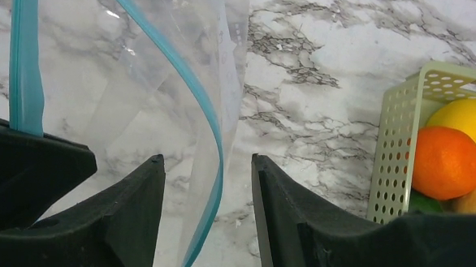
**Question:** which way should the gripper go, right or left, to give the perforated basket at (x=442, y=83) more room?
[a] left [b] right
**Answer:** a

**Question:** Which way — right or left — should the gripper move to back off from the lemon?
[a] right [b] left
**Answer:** b

